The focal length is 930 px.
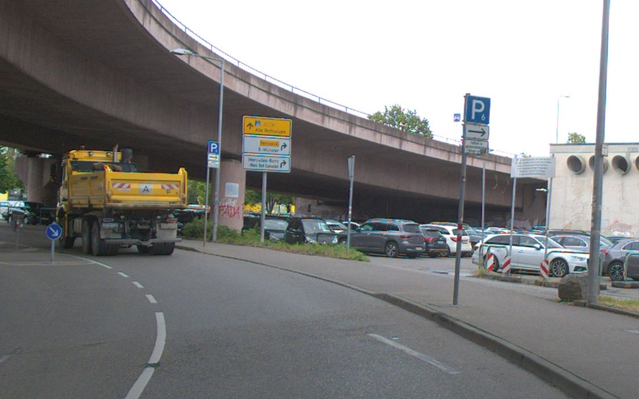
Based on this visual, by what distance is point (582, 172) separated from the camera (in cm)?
5715

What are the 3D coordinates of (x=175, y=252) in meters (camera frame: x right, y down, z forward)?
(-4.59, 1.65, 30.50)

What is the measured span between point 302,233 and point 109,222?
10.1 metres

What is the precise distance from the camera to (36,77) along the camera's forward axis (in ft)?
122

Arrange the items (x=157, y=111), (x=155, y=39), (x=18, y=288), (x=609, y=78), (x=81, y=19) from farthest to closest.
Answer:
(x=157, y=111) > (x=155, y=39) > (x=81, y=19) > (x=18, y=288) > (x=609, y=78)

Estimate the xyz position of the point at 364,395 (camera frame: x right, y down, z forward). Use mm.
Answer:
(395, 1632, 8120)

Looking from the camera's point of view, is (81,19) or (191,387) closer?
(191,387)

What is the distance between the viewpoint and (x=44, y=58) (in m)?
37.8

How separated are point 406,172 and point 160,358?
6101cm

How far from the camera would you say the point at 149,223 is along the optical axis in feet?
98.2

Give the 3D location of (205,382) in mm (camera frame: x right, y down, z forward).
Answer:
(-1065, 1651, 8926)

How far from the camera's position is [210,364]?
32.8 feet

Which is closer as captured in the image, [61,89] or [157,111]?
[61,89]

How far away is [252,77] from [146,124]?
585cm

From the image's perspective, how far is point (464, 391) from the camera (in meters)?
8.34

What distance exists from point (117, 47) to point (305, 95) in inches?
669

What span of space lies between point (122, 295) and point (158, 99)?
31.5m

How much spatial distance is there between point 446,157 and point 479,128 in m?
53.4

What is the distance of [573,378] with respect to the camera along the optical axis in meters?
8.17

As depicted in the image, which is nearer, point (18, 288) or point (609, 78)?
point (609, 78)

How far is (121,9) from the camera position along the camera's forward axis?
3408cm

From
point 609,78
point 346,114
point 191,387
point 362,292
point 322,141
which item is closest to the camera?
point 191,387

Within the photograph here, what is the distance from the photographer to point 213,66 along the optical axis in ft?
148
